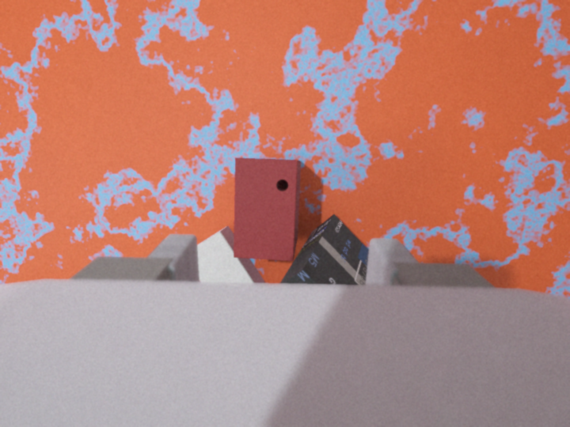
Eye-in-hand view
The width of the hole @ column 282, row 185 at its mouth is 0.8 centimetres.
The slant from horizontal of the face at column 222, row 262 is 0°.
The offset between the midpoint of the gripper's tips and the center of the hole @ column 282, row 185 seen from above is 2.4 centimetres.
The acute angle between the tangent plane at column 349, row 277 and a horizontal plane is 68°.
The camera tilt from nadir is 10°.
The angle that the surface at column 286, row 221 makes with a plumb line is 90°.
